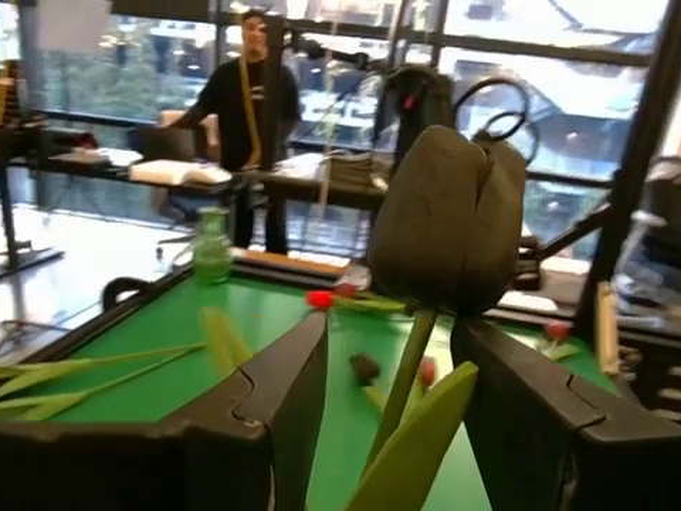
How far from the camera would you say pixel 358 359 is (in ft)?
1.956

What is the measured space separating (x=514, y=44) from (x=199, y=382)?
3326 mm

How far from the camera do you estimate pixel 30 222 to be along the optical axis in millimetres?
3532

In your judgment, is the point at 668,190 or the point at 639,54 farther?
the point at 639,54

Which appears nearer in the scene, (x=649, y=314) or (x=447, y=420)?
(x=447, y=420)

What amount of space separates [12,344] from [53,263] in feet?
3.446

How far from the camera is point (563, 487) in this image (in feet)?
0.196

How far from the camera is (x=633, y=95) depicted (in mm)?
3150

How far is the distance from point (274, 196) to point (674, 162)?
8.023ft

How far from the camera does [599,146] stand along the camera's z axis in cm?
327.5

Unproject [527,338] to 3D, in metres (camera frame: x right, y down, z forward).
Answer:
(0.316, 0.141, 0.769)

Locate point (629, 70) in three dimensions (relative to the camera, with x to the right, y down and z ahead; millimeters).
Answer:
(1985, -1274, 3106)

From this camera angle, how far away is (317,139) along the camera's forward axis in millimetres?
3272

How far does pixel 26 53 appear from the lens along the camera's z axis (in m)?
3.365

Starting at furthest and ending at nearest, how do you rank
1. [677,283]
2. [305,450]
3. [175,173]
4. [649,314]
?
[649,314], [677,283], [175,173], [305,450]

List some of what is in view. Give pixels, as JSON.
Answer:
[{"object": "dark-headed artificial tulip", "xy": [449, 213]}]

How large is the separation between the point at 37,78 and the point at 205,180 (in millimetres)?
2376

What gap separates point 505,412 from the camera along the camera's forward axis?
0.249 ft
